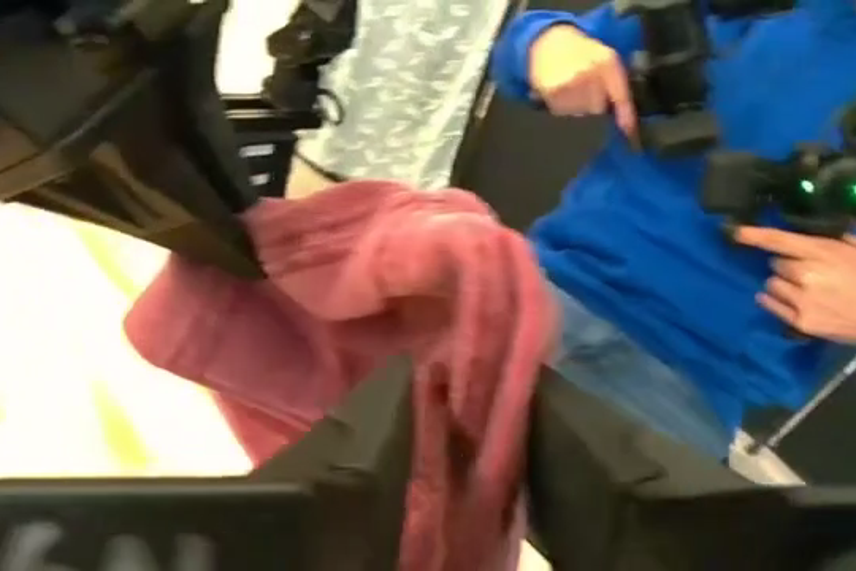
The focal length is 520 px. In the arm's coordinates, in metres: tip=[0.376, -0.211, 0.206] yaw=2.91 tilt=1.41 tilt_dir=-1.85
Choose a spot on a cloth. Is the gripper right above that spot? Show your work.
Cloth: pixel (395, 286)
Where the gripper would land: (476, 379)
Gap right in the picture ≈ -0.021 m
Gap up in the picture ≈ 0.010 m
Picture right, in the arm's axes = (cos(yaw), sin(yaw)) = (cos(2.91), sin(2.91)) = (-0.973, 0.230)
Picture up, in the arm's axes = (-sin(yaw), cos(yaw)) = (-0.230, -0.973)
Move = gap right × picture right + gap up × picture up = -0.021 × (-0.973, 0.230) + 0.010 × (-0.230, -0.973) = (0.018, -0.015) m
Target = tip + move = (0.376, -0.211) + (0.018, -0.015) = (0.394, -0.226) m
Length of the move = √(0.018² + (-0.015)²) = 0.023 m
Lined up (within 0.02 m)? 0.023 ≥ 0.02, so no
